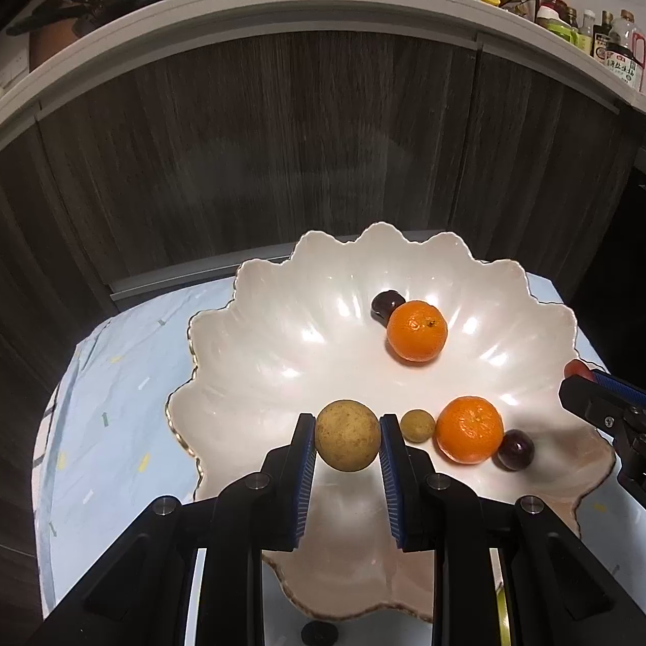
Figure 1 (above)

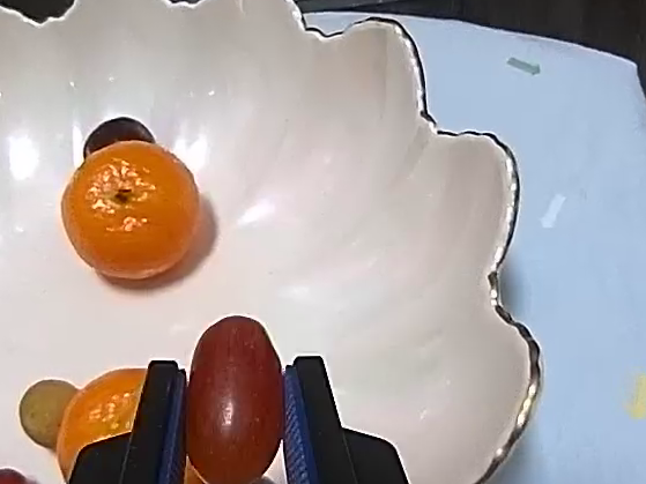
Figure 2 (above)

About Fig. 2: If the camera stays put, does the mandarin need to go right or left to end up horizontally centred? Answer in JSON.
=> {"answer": "right"}
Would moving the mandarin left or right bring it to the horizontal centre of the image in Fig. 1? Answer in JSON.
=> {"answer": "left"}
